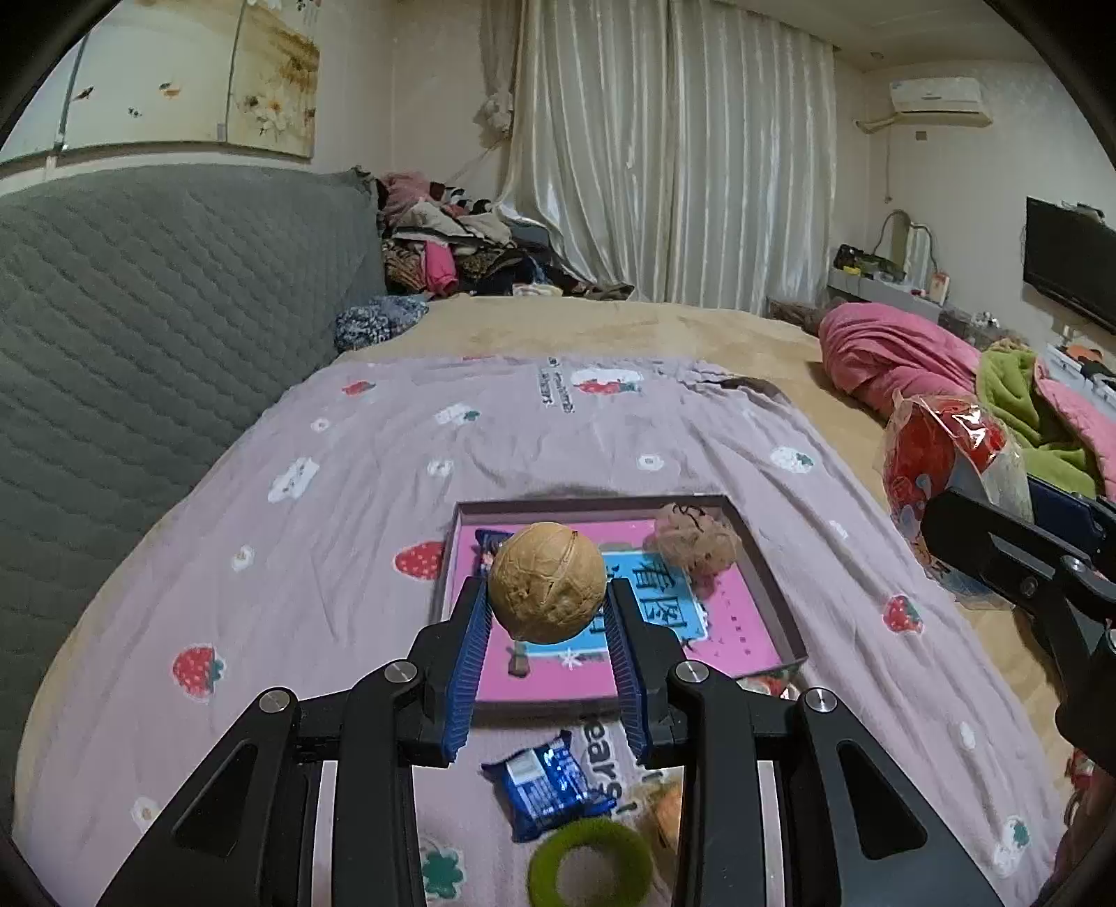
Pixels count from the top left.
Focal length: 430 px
How wide does the tan walnut measure?
A: 2.6 inches B: 0.3 inches C: 1.3 inches D: 0.6 inches
C: 1.3 inches
From where this photo was taken, how far away is the lilac strawberry-print sheet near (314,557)?
A: 55.7 inches B: 29.6 inches C: 15.8 inches D: 104.8 inches
C: 15.8 inches
Of the shallow box and the tan walnut, which sits deeper in the scene?
A: the shallow box B: the tan walnut
A: the shallow box
Taking depth into account, what's the distance between the tan walnut near (547,582) and the brown fuzzy ball near (693,539)?
A: 12.3 inches B: 62.7 inches C: 36.4 inches D: 21.2 inches
A: 12.3 inches
Please identify which of the brown fuzzy ball and the blue snack packet is nearest the camera.
A: the brown fuzzy ball B: the blue snack packet
B: the blue snack packet
